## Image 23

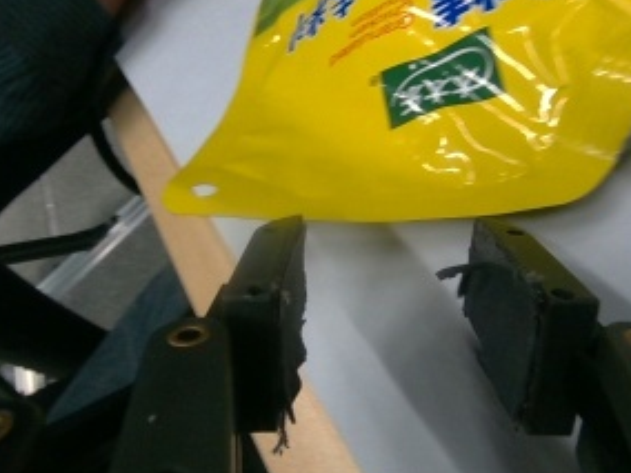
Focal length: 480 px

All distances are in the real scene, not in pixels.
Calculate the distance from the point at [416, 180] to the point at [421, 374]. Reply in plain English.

About 0.051 meters, straight-line.

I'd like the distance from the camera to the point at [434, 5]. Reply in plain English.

Around 0.140 meters.

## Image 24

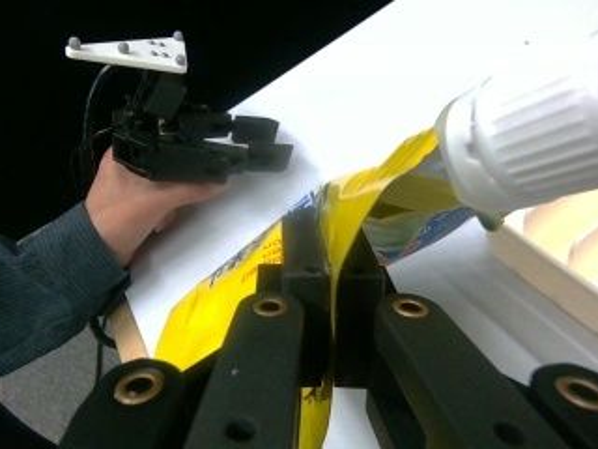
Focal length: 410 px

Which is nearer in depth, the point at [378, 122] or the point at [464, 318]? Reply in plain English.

The point at [464, 318] is closer to the camera.

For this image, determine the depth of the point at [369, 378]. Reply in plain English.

I'd estimate 0.082 meters.

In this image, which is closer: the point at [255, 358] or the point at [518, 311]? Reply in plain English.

The point at [255, 358], by the look of it.

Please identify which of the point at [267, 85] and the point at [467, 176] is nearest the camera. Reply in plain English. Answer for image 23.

Going with the point at [467, 176].

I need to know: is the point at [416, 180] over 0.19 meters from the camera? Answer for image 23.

No

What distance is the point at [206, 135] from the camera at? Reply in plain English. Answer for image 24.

I'd estimate 0.342 meters.

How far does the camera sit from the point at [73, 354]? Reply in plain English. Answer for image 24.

It's about 1.168 meters away.

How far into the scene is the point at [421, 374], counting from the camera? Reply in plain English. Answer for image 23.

I'd estimate 0.118 meters.

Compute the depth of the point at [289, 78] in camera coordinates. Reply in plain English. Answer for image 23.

Around 0.172 meters.

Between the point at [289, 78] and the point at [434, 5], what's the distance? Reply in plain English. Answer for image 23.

Just about 0.056 meters.

